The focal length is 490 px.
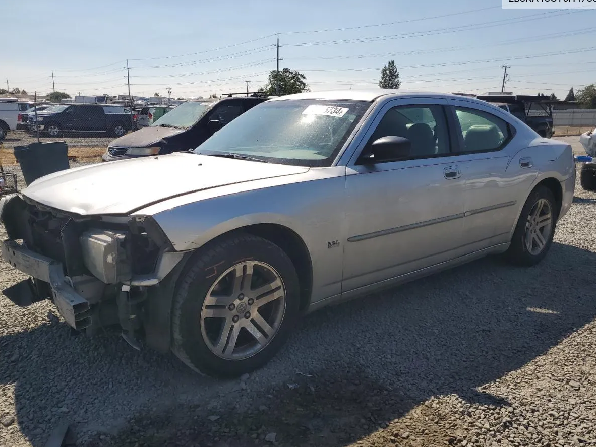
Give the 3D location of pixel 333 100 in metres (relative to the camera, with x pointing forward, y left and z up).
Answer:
(3.85, -0.28, 0.97)

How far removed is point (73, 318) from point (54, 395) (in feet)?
1.85

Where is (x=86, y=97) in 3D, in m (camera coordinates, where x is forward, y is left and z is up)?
(39.20, 16.90, 10.10)

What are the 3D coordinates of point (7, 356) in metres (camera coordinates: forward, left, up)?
(3.13, 1.86, -0.85)

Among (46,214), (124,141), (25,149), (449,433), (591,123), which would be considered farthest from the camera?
(591,123)

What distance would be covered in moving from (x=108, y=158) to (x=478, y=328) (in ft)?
25.2

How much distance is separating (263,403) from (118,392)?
0.84m

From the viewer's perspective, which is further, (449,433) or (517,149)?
(517,149)

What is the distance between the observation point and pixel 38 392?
2.77 meters

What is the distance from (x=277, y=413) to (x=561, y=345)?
211 centimetres

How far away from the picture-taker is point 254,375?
9.71ft

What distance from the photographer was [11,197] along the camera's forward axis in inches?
133

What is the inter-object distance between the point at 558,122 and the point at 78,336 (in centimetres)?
5287

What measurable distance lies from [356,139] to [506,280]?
2.29 m

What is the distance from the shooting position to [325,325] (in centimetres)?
368

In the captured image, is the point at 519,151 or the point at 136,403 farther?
the point at 519,151

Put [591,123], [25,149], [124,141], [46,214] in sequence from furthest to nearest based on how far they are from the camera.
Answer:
[591,123] → [124,141] → [25,149] → [46,214]

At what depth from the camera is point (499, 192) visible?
4366mm

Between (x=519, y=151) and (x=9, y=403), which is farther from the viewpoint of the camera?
(x=519, y=151)

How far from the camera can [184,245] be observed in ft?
8.37

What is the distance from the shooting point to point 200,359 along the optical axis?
2.70 m

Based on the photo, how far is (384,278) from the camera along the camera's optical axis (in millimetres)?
3621

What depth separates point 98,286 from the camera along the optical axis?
268 cm
